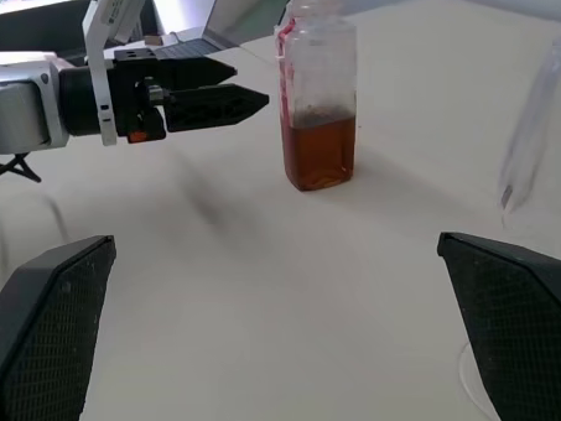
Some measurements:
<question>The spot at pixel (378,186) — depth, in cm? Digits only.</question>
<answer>41.5</answer>
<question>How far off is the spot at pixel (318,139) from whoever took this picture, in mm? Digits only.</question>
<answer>384</answer>
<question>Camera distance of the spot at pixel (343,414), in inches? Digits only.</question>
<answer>10.0</answer>
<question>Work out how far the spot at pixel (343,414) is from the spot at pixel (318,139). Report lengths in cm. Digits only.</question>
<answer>20.6</answer>
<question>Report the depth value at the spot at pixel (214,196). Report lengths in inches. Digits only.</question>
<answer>16.4</answer>
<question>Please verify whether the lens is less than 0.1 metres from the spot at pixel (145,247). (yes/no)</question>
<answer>no</answer>
